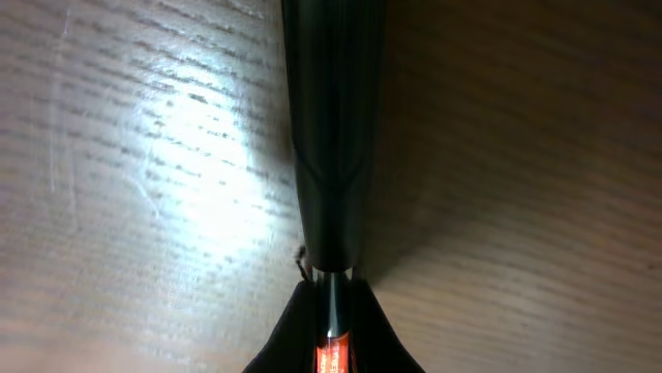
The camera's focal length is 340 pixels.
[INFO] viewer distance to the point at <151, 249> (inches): 3.8
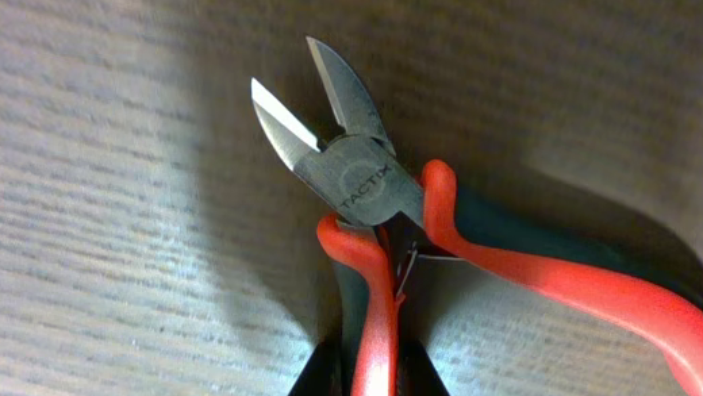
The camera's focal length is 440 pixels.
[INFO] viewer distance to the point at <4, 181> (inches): 3.2
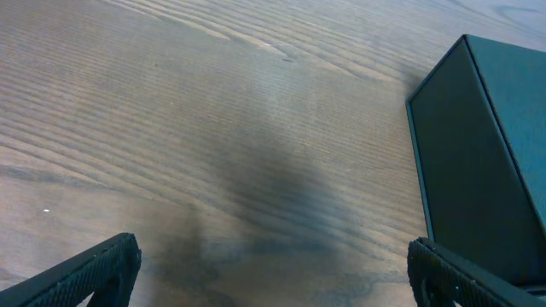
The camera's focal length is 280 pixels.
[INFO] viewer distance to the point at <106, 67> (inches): 9.4
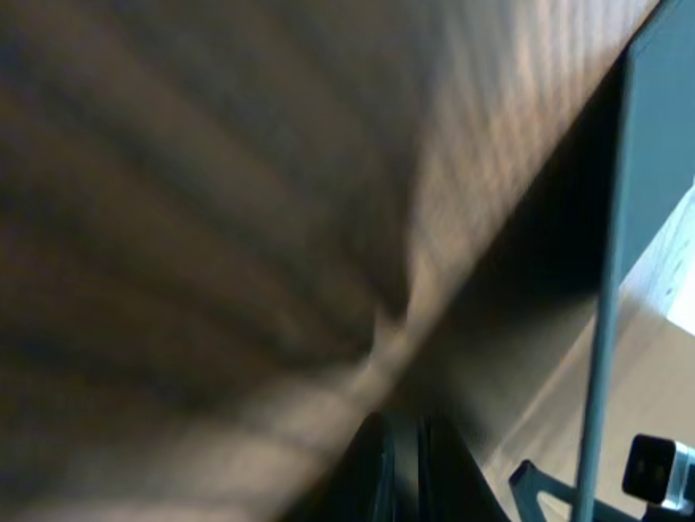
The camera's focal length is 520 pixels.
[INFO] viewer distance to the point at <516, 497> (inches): 11.4
